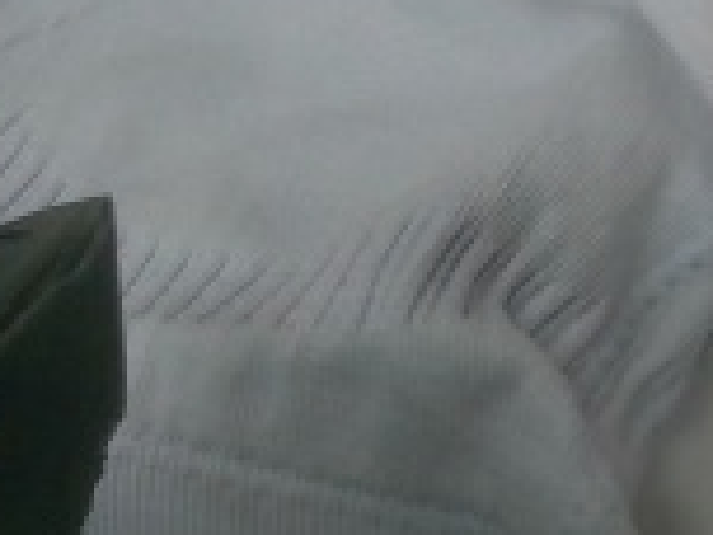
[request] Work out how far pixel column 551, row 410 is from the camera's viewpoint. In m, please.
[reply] 0.110 meters
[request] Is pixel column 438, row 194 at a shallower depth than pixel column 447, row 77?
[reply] yes
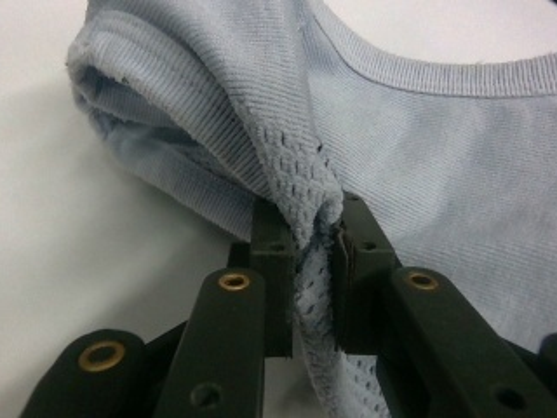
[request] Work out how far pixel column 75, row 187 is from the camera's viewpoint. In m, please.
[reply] 0.141 meters
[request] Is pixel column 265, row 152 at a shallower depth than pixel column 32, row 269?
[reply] yes
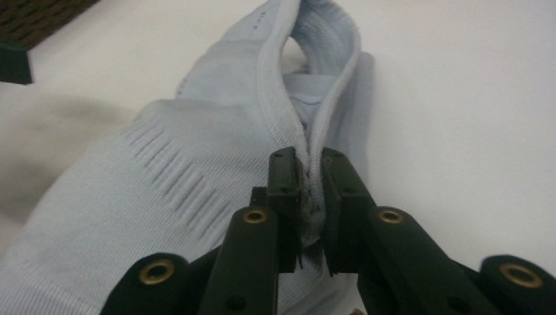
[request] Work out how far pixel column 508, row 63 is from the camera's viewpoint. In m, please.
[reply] 0.242 meters
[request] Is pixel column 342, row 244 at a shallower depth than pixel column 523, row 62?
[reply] yes
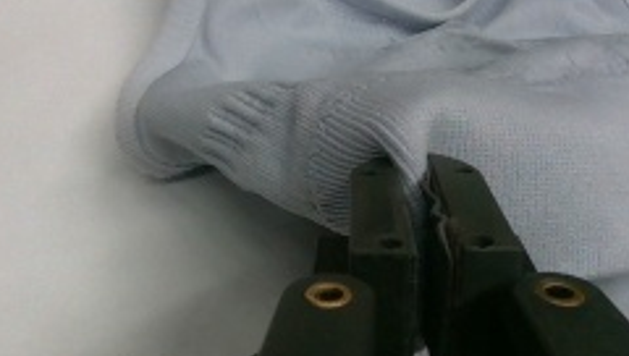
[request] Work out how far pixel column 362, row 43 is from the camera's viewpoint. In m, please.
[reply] 0.259 meters
